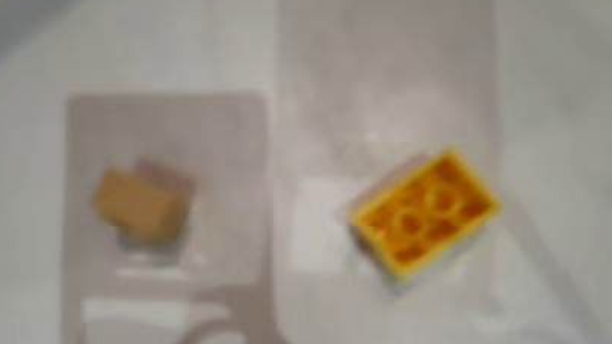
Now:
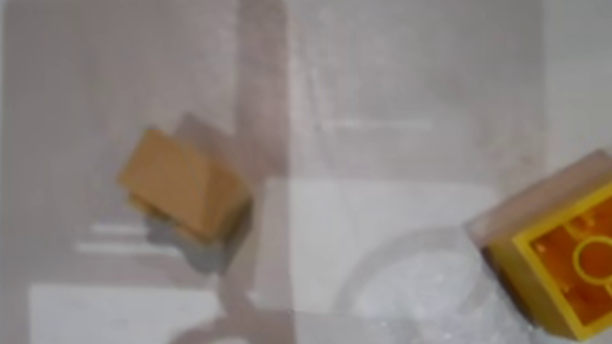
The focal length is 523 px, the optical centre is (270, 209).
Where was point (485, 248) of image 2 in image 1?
[351, 227]
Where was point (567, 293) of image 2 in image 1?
[392, 248]
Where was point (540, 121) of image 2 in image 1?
[378, 140]
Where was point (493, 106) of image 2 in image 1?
[347, 133]
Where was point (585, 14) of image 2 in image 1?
[402, 67]
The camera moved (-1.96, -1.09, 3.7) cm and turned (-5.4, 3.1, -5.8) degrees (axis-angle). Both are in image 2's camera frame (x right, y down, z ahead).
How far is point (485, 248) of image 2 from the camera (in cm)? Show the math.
In image 1: (351, 227)
Lens distortion: small
Without the rotation = (351, 227) rotated by (5.4, -3.1, 5.8) degrees = (323, 184)
Disparity in x = 323 - 485 = -162 px
Pixels from centre = 323 - 270 = 53 px
Depth = (focal length × move right - pixels from centre × move ahead) / disparity = (523 × (-1.96) - 53 × 3.7) / (-162) = (-1025.08 - 196.1) / (-162) = -1221.18 / (-162) = 7.5 cm
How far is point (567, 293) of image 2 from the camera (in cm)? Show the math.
In image 1: (392, 248)
Lens distortion: small
Without the rotation = (392, 248) rotated by (5.4, -3.1, 5.8) degrees = (360, 209)
Disparity in x = 360 - 567 = -207 px
Pixels from centre = 360 - 270 = 90 px
Depth = (focal length × move right - pixels from centre × move ahead) / disparity = (523 × (-1.96) - 90 × 3.7) / (-207) = (-1025.08 - 333) / (-207) = -1358.08 / (-207) = 6.6 cm
